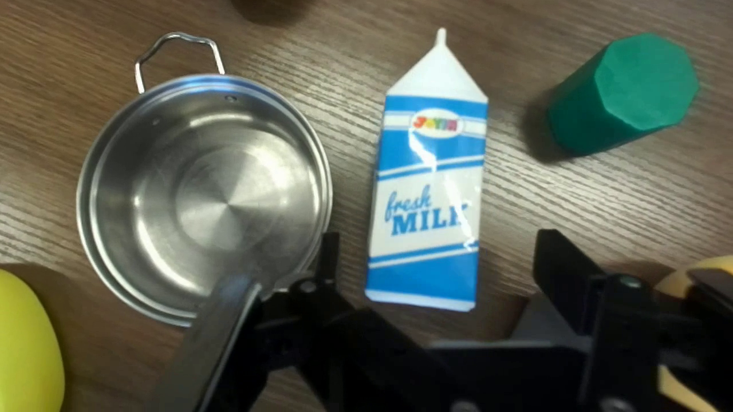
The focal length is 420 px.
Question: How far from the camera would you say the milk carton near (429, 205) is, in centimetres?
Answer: approximately 13.6 centimetres

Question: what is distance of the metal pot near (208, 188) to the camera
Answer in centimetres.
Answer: approximately 19.4 centimetres

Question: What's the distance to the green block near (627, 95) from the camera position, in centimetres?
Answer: approximately 16.2 centimetres

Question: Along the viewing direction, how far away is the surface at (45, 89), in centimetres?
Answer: approximately 20.5 centimetres

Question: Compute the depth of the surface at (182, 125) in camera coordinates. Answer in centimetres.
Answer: approximately 18.6 centimetres

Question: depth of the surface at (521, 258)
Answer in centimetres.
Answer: approximately 19.6 centimetres

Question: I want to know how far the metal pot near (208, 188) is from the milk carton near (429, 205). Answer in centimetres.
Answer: approximately 11.0 centimetres

